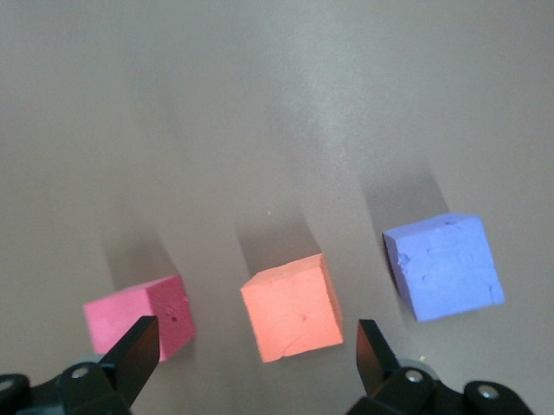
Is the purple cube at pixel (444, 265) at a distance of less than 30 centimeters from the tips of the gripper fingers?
yes

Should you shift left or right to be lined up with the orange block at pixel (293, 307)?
right

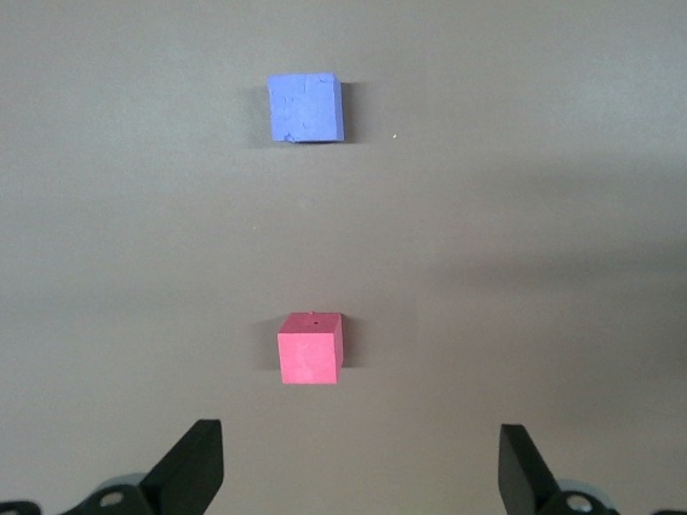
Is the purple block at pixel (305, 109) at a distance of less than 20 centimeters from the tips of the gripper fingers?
no

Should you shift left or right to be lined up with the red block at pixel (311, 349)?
left

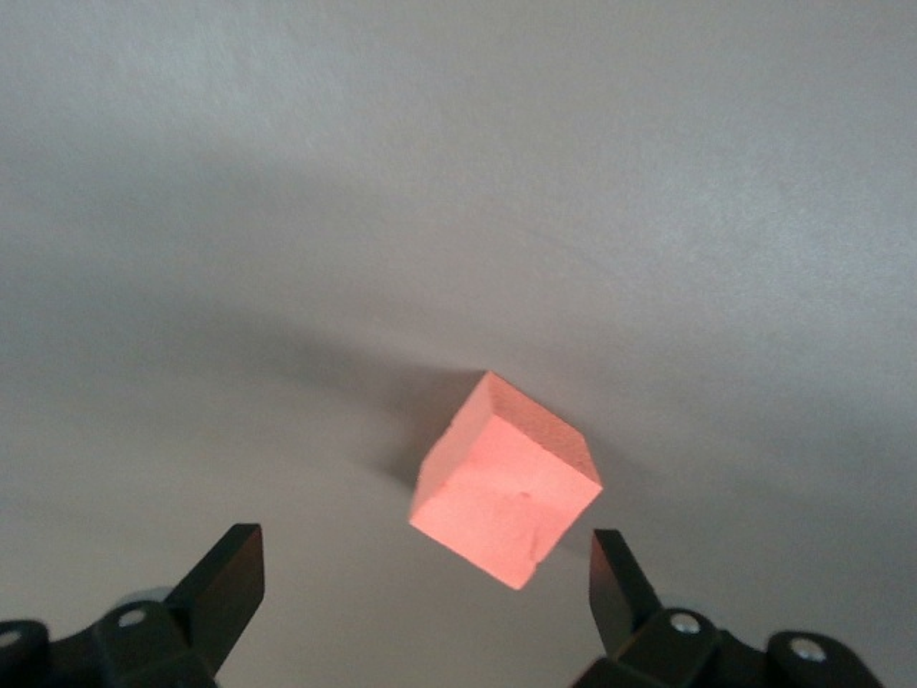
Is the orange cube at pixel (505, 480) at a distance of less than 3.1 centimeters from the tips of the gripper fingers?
no

